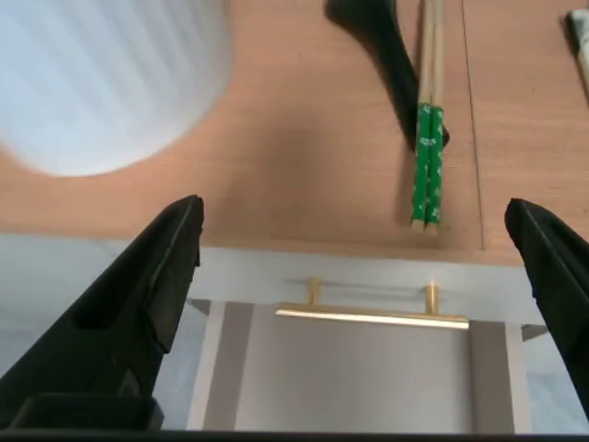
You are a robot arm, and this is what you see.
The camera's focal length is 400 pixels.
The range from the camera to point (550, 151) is 0.225 meters.
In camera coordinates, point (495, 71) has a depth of 0.259 meters.
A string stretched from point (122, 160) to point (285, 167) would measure 0.093 meters.
